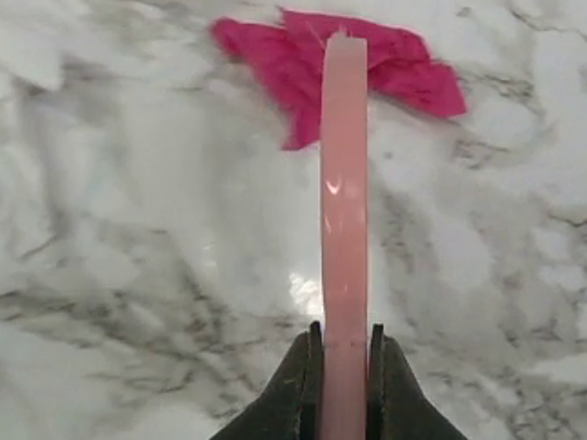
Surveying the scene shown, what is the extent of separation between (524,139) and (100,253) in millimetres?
216

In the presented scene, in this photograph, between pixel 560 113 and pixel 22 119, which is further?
pixel 560 113

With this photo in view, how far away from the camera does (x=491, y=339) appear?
0.355m

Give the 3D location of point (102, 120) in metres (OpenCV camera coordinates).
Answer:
(-0.083, -0.043, 0.331)

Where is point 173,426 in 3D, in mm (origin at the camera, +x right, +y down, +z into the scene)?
(-54, 94, 327)

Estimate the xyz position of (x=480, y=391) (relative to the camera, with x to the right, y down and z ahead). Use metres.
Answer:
(0.095, 0.088, 0.352)

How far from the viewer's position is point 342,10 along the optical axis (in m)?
0.352

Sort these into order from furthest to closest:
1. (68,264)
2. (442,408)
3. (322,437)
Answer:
(442,408) > (68,264) > (322,437)

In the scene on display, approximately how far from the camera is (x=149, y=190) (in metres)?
0.332

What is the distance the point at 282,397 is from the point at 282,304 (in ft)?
0.768

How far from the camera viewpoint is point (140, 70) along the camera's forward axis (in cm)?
33.5

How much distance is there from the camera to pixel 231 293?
1.100 ft

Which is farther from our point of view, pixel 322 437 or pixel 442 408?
pixel 442 408

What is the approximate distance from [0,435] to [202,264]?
0.367ft

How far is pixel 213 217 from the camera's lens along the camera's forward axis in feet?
1.103

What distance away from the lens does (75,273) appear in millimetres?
325

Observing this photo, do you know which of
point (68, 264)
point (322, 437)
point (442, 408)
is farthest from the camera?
point (442, 408)

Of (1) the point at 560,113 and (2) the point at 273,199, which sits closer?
(2) the point at 273,199

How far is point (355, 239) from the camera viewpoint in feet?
0.478

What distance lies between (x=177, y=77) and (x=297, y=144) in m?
0.062

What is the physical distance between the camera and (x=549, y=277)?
36.2 cm

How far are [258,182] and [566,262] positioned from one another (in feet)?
0.545

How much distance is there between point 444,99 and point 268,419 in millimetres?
273
